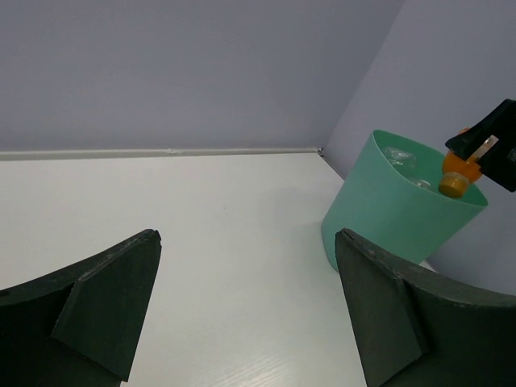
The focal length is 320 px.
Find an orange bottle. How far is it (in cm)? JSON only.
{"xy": [461, 172], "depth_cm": 48.2}
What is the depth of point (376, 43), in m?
0.900
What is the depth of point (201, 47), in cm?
66.4
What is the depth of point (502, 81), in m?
0.686
